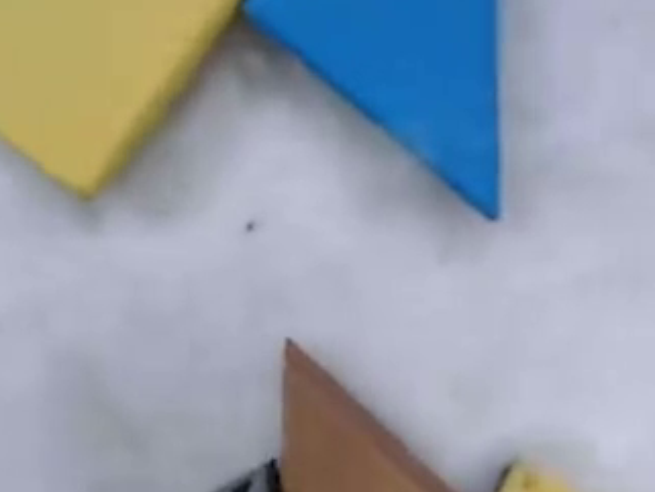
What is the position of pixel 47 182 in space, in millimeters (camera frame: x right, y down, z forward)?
(-33, -7, 111)

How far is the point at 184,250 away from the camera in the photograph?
112 mm

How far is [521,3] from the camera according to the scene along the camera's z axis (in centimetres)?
10.1

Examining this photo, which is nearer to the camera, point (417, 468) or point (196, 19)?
point (196, 19)

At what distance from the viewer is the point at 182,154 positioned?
4.28 inches

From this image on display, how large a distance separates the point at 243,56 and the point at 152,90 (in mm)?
13

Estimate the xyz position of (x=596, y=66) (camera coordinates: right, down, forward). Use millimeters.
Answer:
(29, -19, 102)

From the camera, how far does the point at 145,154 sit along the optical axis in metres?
0.109

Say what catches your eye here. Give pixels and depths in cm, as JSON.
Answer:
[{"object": "small brown triangle", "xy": [339, 480], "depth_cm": 11.1}]

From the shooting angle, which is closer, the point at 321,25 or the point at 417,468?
the point at 321,25

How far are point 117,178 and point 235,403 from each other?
0.105 ft

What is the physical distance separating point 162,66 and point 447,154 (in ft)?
0.099

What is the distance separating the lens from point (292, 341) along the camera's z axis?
0.376 feet

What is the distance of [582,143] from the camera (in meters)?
0.105

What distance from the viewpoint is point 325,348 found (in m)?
0.115

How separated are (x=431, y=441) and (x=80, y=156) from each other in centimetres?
5.6

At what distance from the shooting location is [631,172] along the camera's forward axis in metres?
0.106
